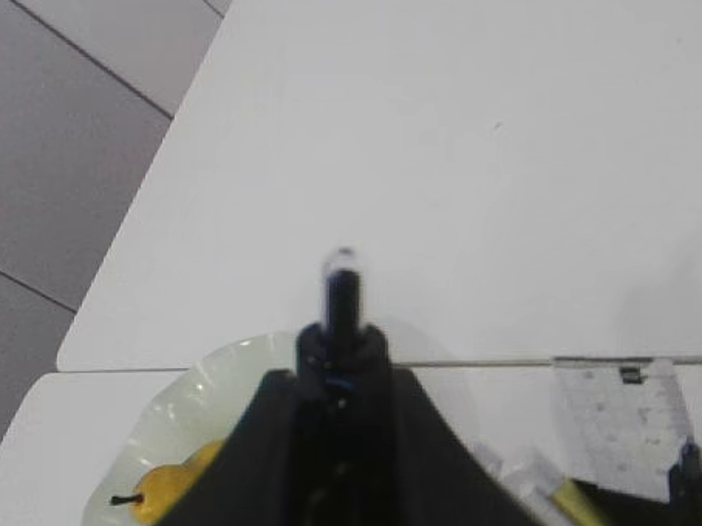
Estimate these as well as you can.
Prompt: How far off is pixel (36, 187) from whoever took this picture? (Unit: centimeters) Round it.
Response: 130 cm

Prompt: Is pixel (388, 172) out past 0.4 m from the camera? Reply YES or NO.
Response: YES

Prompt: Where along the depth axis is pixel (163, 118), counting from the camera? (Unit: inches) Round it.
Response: 59 in

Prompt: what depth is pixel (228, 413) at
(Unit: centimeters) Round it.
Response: 48 cm

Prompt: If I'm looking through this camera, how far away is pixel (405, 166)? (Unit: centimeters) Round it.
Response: 55 cm

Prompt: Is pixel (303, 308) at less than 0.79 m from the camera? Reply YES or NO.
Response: YES

